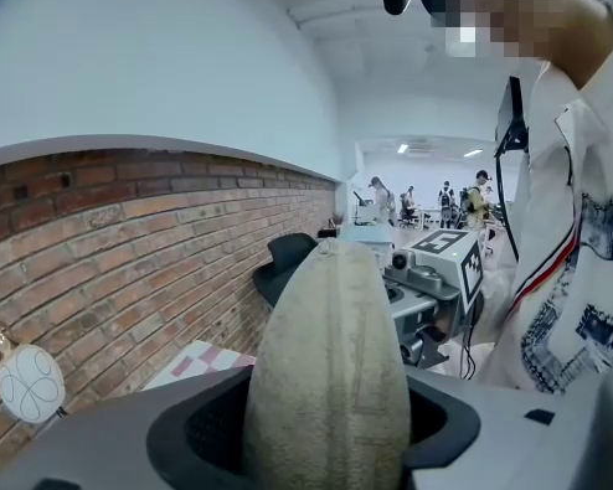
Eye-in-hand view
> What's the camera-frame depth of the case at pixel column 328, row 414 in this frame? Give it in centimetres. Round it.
6
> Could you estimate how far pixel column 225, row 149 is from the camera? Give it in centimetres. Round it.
67
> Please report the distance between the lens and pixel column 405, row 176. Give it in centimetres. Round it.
406
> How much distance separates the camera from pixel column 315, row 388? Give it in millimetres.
65
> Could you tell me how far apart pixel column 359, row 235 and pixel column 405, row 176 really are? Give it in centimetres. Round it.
298
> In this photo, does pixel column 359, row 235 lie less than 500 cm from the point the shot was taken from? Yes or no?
Yes.
